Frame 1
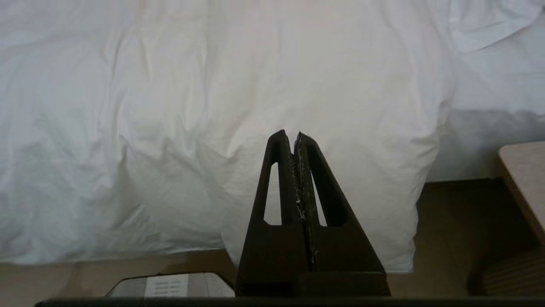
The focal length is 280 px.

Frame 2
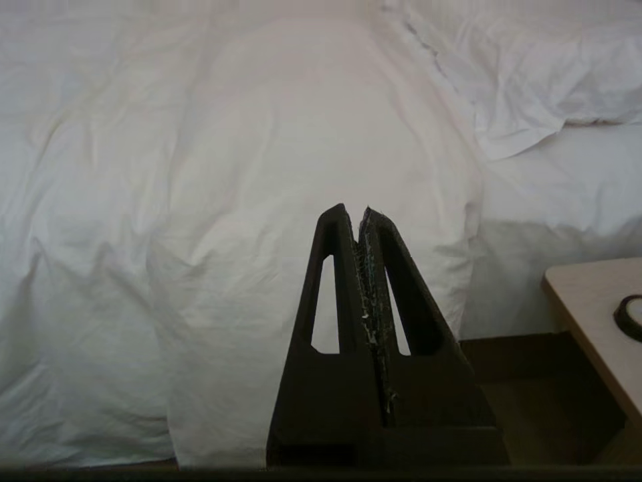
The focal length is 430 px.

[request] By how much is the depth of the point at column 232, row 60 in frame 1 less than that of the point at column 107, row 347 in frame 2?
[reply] 11.5 cm
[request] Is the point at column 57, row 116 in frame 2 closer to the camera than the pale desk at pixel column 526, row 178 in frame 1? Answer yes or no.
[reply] no
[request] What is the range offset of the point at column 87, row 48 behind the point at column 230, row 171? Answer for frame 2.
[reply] approximately 41.4 cm
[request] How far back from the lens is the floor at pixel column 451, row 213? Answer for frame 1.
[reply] approximately 87.0 cm
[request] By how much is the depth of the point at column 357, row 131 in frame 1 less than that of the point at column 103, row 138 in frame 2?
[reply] 19.6 cm
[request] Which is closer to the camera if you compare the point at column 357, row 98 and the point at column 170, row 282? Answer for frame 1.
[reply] the point at column 357, row 98
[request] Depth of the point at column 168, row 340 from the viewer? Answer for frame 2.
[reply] approximately 51.5 cm
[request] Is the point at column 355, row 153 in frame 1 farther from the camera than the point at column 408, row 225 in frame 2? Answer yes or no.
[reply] no
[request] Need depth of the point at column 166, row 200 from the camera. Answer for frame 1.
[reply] approximately 54.1 cm
